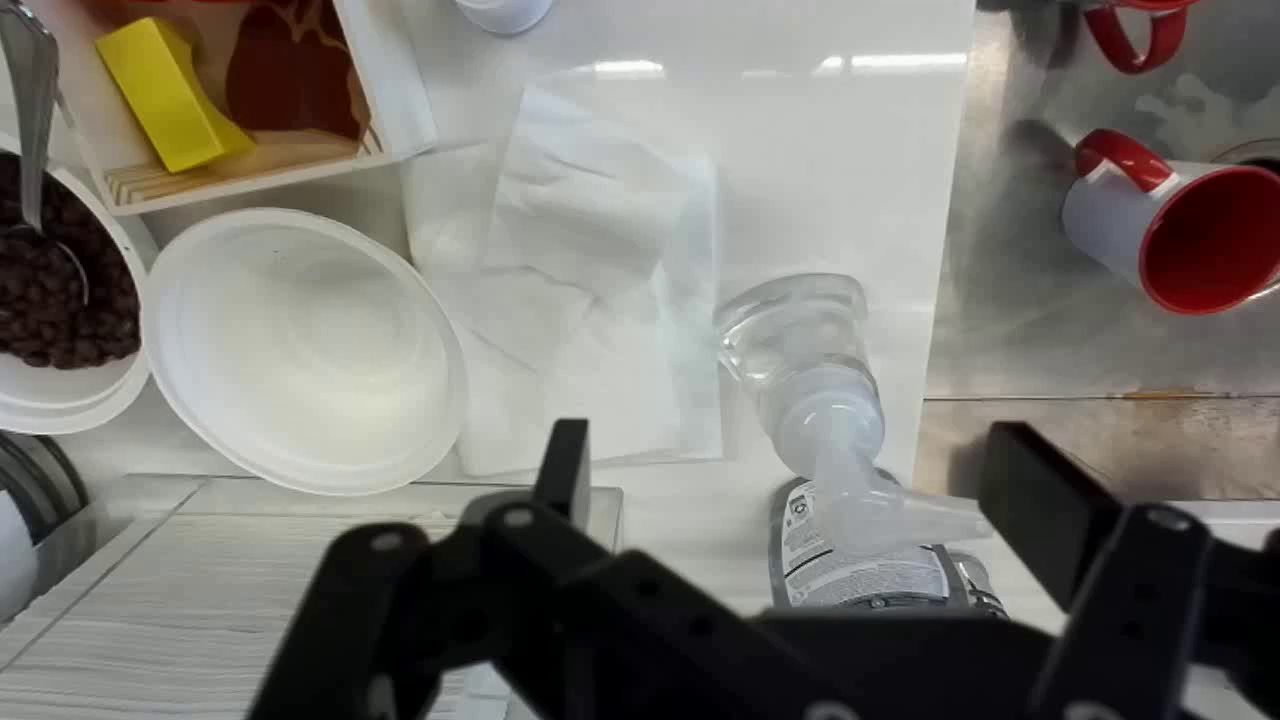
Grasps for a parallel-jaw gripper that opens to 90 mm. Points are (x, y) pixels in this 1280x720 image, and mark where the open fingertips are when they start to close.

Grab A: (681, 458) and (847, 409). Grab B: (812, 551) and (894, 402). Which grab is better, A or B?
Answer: B

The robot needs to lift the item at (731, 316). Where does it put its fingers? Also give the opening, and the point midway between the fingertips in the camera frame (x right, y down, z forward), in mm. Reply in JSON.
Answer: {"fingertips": [[794, 544], [931, 408]], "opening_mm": 69, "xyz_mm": [74, 40, 254]}

